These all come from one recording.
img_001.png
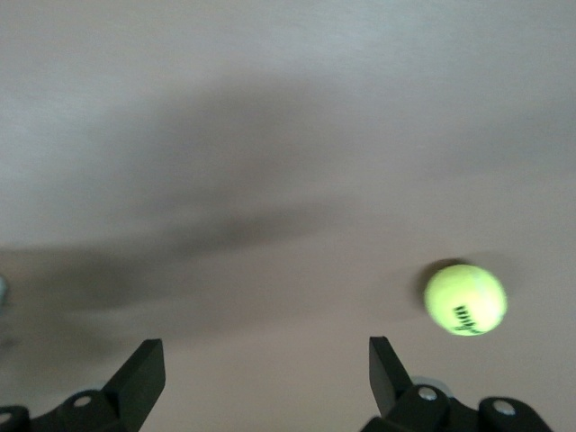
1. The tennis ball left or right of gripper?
right
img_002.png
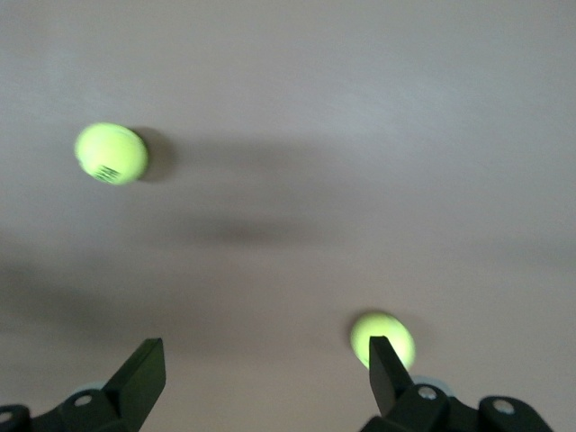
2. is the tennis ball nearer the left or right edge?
left
